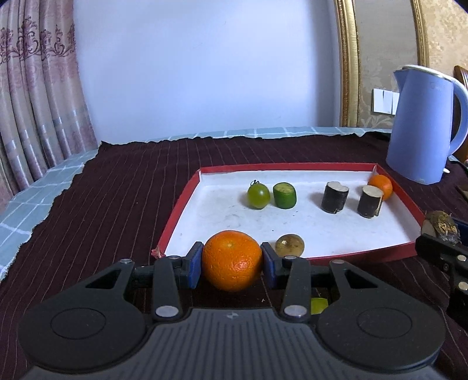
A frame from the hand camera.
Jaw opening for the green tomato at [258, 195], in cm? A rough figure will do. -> I'd say 3 centimeters.
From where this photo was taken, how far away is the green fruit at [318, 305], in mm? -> The green fruit at [318, 305] sits about 141 millimeters away.
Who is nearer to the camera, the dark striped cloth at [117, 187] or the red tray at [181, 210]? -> It's the red tray.
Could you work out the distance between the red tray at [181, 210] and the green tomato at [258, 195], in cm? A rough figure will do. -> About 10 centimeters, straight-line.
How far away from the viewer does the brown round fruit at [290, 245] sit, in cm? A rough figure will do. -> The depth is 21 centimeters.
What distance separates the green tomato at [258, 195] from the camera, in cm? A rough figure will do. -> The green tomato at [258, 195] sits about 29 centimeters away.
